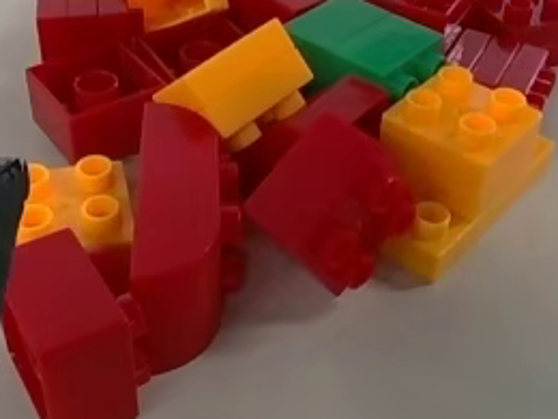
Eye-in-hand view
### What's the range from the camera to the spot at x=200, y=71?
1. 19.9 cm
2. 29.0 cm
1. 19.9 cm

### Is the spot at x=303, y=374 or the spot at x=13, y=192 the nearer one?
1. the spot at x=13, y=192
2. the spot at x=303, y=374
1. the spot at x=13, y=192

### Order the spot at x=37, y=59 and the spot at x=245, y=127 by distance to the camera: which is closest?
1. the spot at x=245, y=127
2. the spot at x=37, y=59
1. the spot at x=245, y=127

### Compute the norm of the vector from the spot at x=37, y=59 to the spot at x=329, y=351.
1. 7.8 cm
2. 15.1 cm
2. 15.1 cm

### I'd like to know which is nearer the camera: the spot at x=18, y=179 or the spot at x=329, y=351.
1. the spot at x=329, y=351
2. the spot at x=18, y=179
2. the spot at x=18, y=179

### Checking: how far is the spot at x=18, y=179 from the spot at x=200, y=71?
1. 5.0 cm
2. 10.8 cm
2. 10.8 cm

